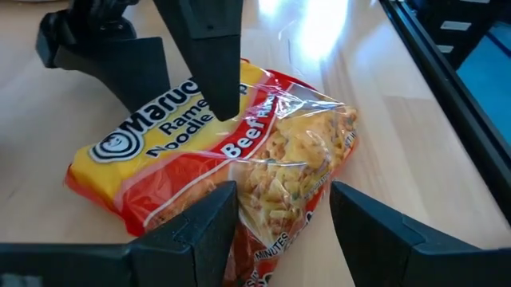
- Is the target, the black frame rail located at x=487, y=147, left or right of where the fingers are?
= right
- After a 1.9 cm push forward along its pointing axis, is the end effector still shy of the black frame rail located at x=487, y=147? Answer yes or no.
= Yes.
